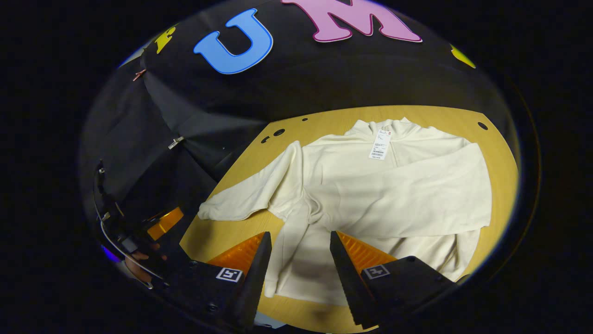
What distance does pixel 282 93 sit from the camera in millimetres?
532

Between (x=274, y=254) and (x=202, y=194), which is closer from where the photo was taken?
(x=274, y=254)

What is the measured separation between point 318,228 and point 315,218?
0.02 meters

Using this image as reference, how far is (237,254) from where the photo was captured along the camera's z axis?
95 mm

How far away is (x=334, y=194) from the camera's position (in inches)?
10.80

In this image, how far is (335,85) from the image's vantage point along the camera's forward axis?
44.7 cm

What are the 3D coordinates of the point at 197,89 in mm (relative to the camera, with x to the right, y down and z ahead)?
(-459, -424, 470)

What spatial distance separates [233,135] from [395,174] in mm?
780

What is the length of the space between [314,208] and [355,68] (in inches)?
19.38

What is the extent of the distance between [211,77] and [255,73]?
208mm

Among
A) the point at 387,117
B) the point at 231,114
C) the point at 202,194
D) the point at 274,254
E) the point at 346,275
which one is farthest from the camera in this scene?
the point at 202,194

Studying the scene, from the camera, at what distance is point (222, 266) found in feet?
0.24

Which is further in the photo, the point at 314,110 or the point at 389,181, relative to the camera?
the point at 314,110

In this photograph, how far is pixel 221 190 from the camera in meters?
0.50

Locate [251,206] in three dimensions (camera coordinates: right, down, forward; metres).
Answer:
(-0.112, 0.099, 0.346)

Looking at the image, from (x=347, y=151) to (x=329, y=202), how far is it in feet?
0.57

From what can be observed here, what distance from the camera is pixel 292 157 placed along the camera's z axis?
1.415ft

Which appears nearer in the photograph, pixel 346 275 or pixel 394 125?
pixel 346 275

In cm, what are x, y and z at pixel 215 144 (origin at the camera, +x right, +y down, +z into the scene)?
(-46.5, -17.2, 74.6)

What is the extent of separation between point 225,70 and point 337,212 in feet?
2.09

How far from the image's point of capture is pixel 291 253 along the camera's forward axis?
20.4cm

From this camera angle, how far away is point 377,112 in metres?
0.46

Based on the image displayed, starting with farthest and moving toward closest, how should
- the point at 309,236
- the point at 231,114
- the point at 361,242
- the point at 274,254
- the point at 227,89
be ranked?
the point at 231,114 > the point at 227,89 > the point at 309,236 > the point at 274,254 > the point at 361,242
